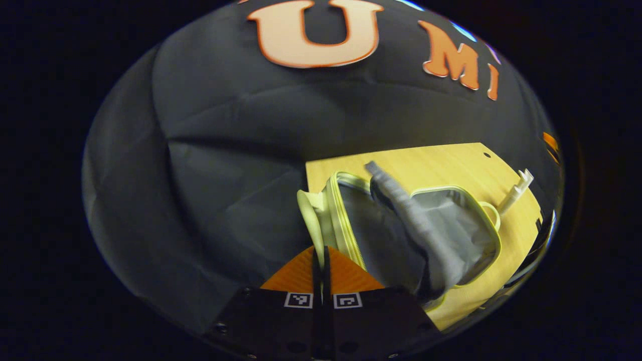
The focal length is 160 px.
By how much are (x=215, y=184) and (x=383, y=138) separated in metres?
0.513

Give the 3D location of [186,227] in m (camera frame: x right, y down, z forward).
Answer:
(-0.419, 0.159, 0.357)

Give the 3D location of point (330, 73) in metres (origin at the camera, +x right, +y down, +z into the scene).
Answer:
(0.022, -0.256, 0.257)

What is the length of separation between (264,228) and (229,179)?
9.36 inches

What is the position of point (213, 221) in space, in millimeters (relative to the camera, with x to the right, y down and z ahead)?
(-333, 137, 411)

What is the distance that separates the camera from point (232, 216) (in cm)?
44.8

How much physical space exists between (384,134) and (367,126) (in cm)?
6.8

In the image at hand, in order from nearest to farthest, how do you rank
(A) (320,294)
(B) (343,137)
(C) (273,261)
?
1. (A) (320,294)
2. (B) (343,137)
3. (C) (273,261)

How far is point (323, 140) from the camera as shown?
1.338 ft

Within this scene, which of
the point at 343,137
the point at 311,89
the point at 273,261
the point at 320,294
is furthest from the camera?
the point at 273,261

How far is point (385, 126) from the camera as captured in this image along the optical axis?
39.8 cm

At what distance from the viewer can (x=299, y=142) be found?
0.402 m

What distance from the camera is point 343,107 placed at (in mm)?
331

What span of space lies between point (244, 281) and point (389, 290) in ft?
2.488

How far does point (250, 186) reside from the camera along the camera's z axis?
17.79 inches

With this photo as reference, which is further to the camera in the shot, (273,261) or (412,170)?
(273,261)

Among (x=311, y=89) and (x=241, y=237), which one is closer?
(x=311, y=89)

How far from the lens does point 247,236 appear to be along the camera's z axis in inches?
19.68

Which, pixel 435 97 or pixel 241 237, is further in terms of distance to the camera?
pixel 241 237

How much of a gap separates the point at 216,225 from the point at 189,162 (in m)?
0.238

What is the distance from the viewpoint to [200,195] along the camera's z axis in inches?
14.42

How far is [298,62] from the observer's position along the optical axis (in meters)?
0.227

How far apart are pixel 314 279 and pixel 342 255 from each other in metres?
0.042
